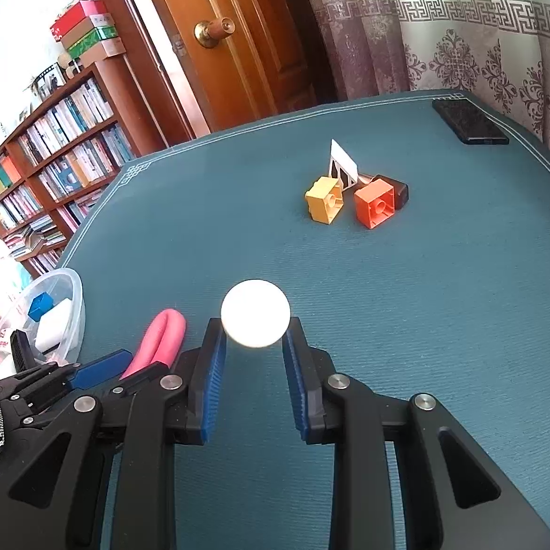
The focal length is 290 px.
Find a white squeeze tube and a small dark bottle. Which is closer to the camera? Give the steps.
White squeeze tube: pixel (255, 320), depth: about 10.9 cm
Small dark bottle: pixel (402, 191), depth: about 23.4 cm
Compare the depths: 10.9 < 23.4
Closer to the camera: white squeeze tube
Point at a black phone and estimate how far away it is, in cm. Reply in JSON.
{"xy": [470, 121], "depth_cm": 29.4}
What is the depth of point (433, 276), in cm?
18.4
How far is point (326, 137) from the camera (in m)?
0.38
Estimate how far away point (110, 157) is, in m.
1.13
